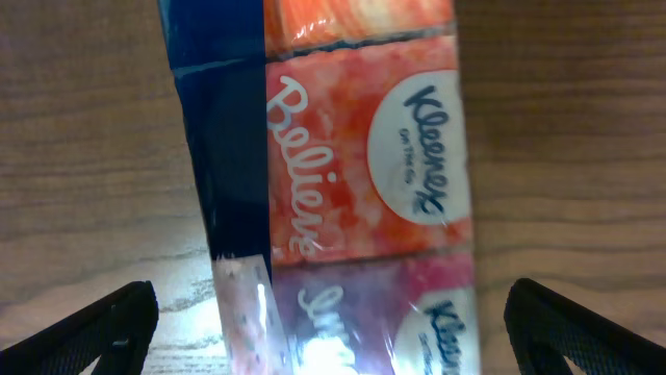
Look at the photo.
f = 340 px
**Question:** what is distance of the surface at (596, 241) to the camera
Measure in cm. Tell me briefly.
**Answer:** Close to 13.8 cm.

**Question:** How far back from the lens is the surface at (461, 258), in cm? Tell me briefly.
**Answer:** About 8.4 cm from the camera.

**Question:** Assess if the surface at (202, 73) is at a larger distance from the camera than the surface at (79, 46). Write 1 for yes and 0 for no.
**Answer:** 0

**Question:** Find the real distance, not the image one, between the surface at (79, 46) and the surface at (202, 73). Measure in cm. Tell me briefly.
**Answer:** Straight line: 9.6 cm.

